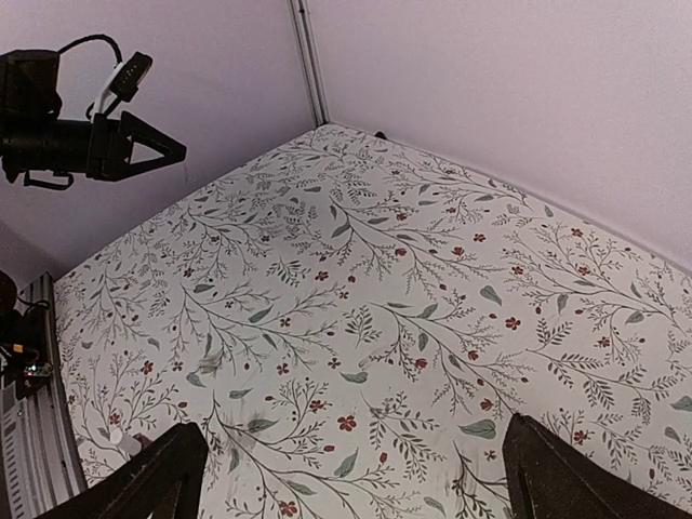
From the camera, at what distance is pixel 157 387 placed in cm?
36.8

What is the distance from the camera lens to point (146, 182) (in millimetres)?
673

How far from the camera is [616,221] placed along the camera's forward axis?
440 mm

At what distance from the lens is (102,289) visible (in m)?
0.518

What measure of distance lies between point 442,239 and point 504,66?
277 millimetres

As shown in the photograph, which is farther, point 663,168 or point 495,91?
point 495,91

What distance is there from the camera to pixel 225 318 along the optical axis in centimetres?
43.4

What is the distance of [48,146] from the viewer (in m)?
0.267

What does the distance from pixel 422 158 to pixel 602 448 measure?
540 millimetres

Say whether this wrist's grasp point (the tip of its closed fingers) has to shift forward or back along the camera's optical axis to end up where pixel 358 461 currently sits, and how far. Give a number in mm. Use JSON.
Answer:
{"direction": "forward", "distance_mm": 193}

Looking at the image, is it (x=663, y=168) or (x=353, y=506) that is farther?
(x=663, y=168)

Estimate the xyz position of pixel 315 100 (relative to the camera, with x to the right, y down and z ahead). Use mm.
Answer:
(-79, -383, 843)

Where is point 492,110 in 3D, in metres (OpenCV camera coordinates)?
(0.229, -0.231, 0.521)

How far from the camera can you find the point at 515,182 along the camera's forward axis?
22.05 inches

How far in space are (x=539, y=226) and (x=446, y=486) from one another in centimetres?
36.2

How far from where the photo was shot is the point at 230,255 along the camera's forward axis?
0.523 m

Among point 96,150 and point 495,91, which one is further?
point 495,91

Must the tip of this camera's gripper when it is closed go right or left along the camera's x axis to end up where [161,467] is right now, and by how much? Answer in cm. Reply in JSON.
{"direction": "left", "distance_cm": 4.8}

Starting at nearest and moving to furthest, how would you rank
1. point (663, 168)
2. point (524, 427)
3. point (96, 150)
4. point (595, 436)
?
point (524, 427), point (595, 436), point (96, 150), point (663, 168)

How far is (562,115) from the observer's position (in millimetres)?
431

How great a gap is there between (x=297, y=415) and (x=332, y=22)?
2.386ft

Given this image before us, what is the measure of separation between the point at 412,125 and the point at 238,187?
35.5cm

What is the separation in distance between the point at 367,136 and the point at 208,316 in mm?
497

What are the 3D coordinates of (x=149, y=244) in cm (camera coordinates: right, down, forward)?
(-34.6, -2.2, 58.3)

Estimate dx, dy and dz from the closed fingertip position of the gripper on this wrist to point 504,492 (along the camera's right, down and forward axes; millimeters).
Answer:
(127, 141, 148)

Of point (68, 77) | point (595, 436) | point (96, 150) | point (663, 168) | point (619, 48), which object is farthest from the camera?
point (68, 77)

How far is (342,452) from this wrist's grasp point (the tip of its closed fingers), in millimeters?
234
